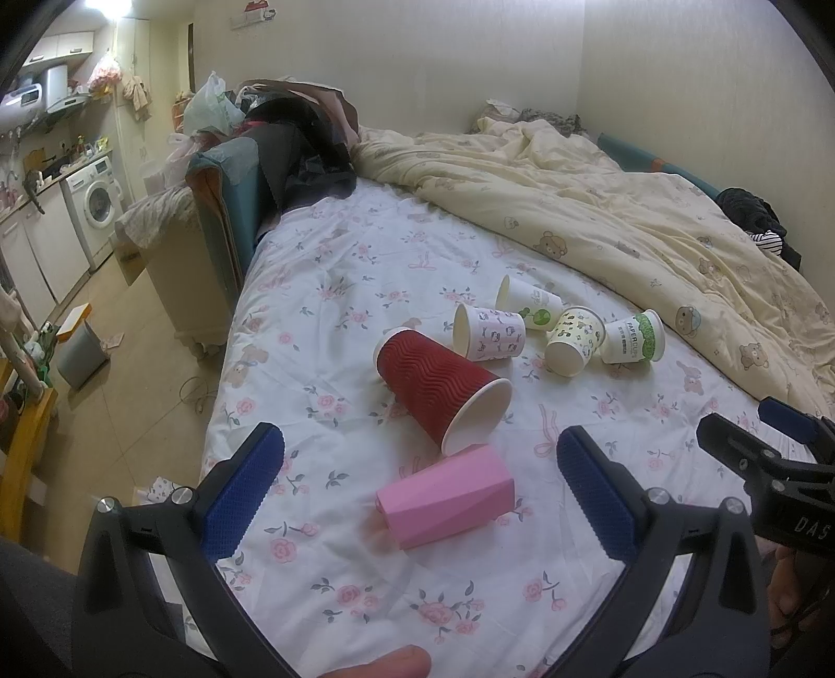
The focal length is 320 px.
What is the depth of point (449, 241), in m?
0.595
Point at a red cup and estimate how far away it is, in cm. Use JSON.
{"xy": [459, 401], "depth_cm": 24.4}
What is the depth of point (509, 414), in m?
0.327
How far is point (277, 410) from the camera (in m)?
0.296
